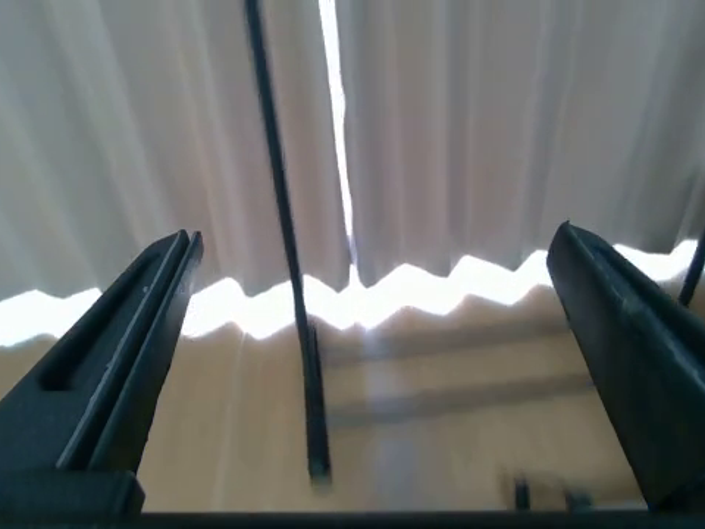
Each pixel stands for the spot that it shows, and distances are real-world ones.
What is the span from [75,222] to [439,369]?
0.866 m

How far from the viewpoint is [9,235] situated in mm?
1080

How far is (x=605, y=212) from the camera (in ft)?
3.675

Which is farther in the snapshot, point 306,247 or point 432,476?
point 306,247

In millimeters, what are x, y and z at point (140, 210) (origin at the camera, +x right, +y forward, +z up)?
(-477, 1062, 121)

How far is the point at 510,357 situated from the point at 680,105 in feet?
2.018

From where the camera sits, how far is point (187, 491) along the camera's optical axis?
0.813 metres

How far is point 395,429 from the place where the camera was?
893 millimetres

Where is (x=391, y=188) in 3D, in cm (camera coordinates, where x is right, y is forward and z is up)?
(8.4, 106.5, 16.9)

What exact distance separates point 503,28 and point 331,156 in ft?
1.296

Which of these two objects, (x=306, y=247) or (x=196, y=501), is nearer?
(x=196, y=501)

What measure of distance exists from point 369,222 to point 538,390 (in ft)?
1.618

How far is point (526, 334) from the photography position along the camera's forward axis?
1.054m

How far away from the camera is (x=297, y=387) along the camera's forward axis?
38.45 inches

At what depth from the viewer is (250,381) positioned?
0.996 meters

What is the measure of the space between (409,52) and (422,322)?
1.868 feet

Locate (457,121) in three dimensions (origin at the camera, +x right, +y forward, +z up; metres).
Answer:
(0.207, 0.959, 0.286)

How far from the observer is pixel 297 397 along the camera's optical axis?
3.139 feet

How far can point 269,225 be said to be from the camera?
3.585ft

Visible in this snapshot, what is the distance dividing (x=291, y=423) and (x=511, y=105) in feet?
2.465

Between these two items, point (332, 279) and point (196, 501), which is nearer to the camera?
point (196, 501)
